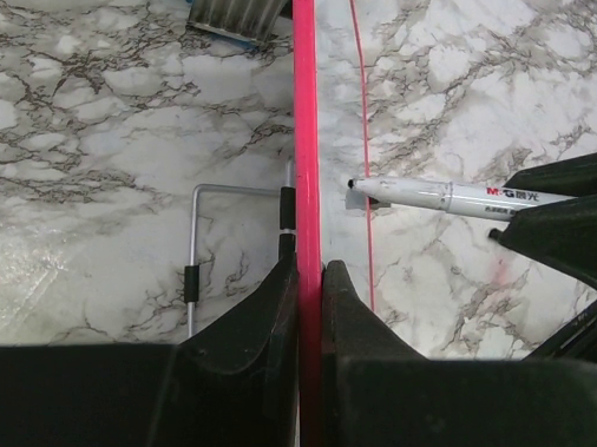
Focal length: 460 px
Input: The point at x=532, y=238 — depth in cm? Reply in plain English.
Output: I'd say 13 centimetres.
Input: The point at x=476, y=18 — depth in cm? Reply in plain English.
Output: I'd say 53 centimetres.
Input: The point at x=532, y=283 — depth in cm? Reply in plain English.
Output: I'd say 51 centimetres.
